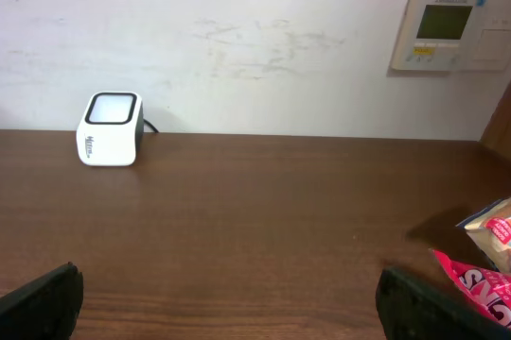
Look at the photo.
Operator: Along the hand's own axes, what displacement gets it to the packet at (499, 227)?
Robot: right: 0.261 metres, then down: 0.102 metres, then forward: 0.175 metres
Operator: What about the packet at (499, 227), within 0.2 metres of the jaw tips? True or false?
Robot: false
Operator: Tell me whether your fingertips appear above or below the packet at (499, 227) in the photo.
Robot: below
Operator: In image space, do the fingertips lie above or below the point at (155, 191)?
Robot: below
